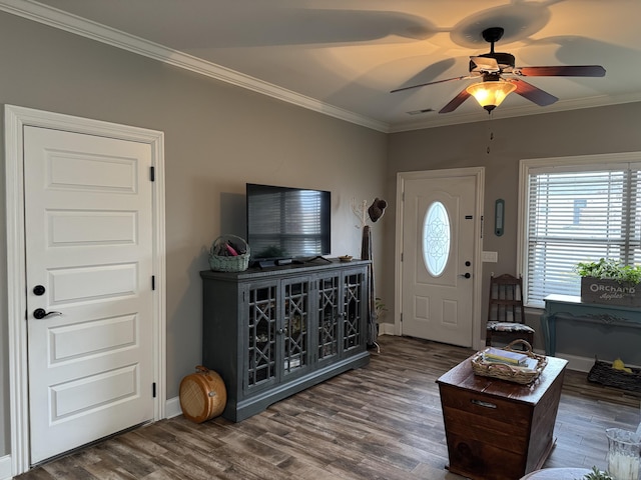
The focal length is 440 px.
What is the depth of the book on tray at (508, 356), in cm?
278.9
